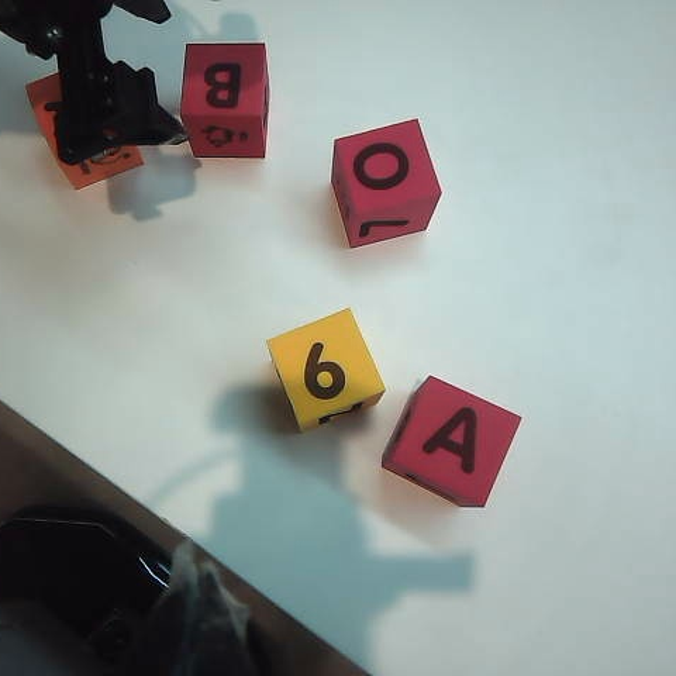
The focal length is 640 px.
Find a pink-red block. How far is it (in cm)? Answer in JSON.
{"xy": [451, 442], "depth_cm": 33.0}
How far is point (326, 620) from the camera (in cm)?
36.1
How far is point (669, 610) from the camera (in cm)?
34.8
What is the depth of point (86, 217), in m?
0.437
